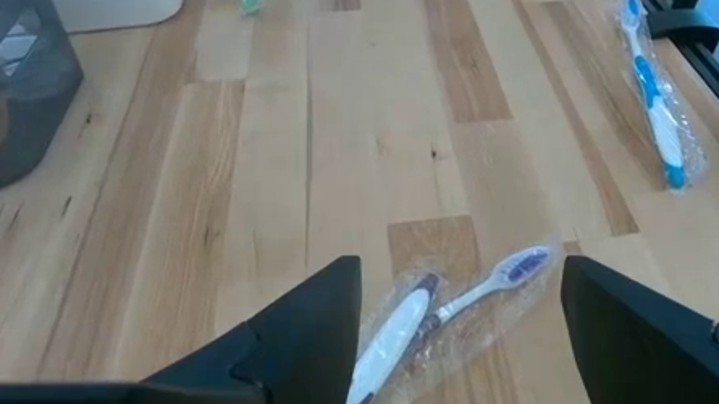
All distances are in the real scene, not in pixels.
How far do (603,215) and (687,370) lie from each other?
9.06 inches

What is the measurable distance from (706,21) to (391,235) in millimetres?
301

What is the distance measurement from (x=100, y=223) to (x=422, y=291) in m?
0.187

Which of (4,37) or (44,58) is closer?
(4,37)

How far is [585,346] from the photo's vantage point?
0.298 ft

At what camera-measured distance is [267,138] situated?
341mm

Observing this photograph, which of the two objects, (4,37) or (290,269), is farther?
(4,37)

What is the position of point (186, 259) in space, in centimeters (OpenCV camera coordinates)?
(-8.9, 3.0, 28.6)

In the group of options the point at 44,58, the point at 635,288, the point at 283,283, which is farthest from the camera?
the point at 44,58

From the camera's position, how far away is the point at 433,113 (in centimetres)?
34.0

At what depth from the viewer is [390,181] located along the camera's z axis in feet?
1.004

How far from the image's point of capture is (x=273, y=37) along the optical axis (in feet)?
1.361

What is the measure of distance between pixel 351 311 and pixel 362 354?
0.464ft

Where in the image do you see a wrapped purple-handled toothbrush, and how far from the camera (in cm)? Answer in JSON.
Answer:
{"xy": [428, 327], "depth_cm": 24.1}

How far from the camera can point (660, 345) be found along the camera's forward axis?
0.068 m

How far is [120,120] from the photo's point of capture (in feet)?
1.206

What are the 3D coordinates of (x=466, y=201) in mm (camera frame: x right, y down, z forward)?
(60, -1, 290)

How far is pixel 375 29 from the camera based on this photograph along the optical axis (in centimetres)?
41.1
